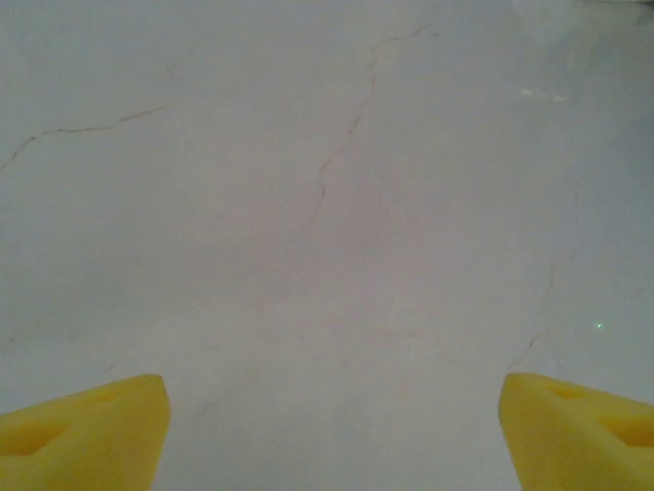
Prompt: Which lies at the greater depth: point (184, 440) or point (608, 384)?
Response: point (608, 384)

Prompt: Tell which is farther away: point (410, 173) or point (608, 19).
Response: point (608, 19)

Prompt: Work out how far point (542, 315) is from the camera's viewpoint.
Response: around 24.8 centimeters

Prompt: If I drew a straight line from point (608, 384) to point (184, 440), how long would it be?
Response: around 24.3 centimeters

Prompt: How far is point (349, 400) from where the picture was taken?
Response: around 19.7 centimeters

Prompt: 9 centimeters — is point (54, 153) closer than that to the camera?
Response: no

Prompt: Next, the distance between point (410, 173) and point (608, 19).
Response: around 34.0 centimeters

